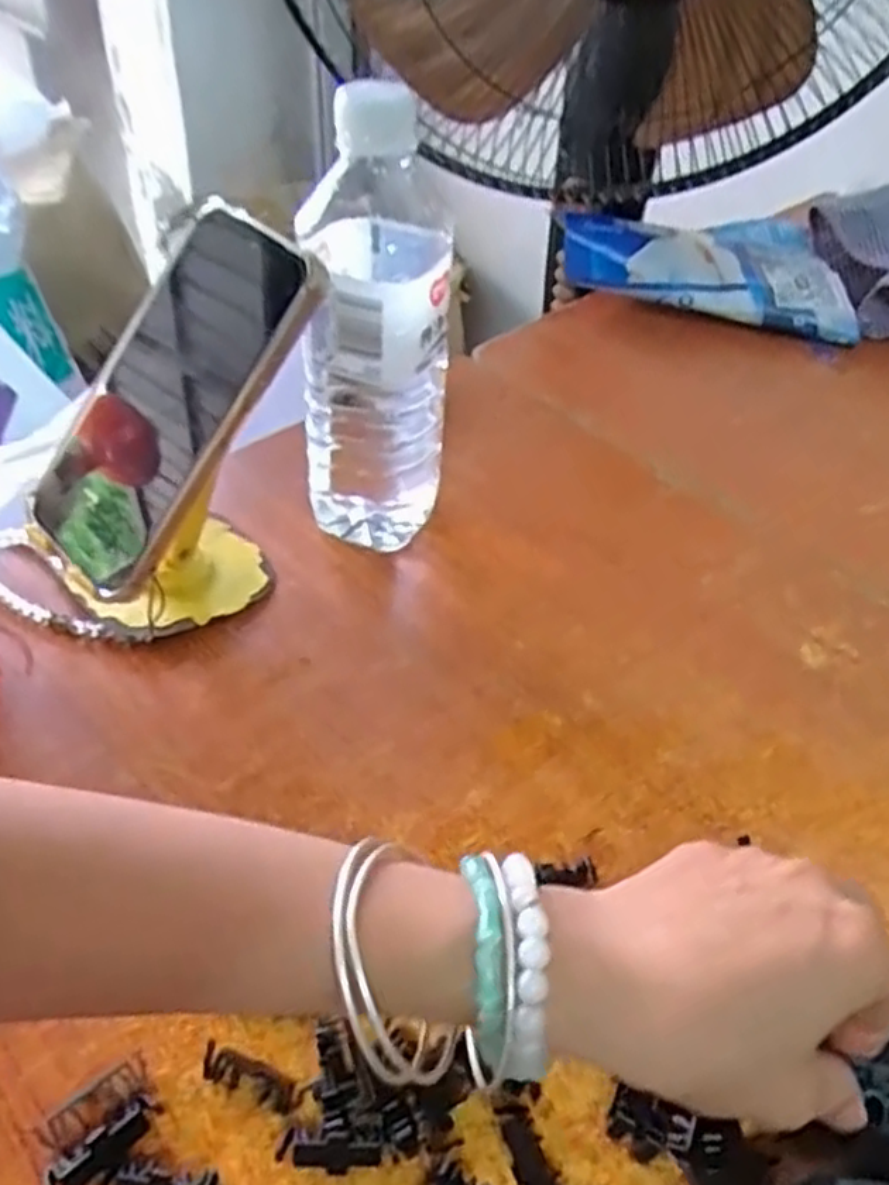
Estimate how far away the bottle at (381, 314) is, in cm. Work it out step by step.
Opposite edges: (363, 79), (391, 553)
Actual size ≈ 22.4 cm
Apparent size = √((391 − 363)² + (553 − 79)²) = 475 px
Focal length ≈ 920 px
Distance = focal length × actual size / apparent size = 920 × 22.4 / 475 = 43.4 cm
